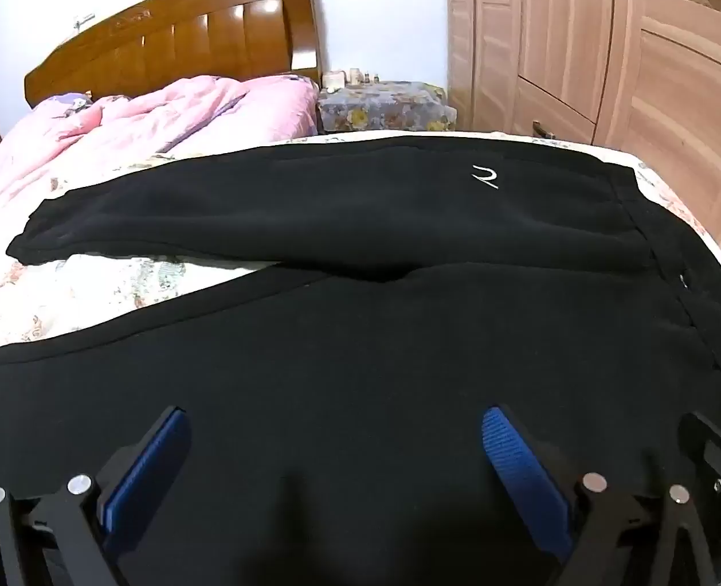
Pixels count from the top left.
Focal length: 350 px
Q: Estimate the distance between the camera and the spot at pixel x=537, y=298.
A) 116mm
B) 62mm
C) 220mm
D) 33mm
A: C
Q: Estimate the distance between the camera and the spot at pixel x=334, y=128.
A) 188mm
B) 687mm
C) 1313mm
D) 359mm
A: C
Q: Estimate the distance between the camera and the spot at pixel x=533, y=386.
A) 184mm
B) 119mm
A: A
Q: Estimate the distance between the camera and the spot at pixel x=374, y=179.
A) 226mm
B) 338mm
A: B
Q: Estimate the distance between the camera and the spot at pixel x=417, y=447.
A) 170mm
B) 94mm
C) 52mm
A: A
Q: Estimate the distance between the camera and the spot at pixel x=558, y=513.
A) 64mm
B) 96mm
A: A
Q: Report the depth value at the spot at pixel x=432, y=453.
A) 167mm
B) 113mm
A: A
